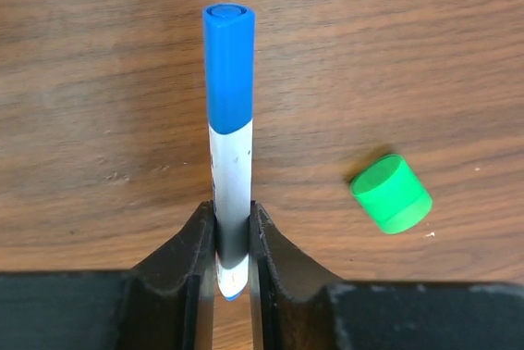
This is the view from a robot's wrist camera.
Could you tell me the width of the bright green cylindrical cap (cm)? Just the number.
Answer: 2.6
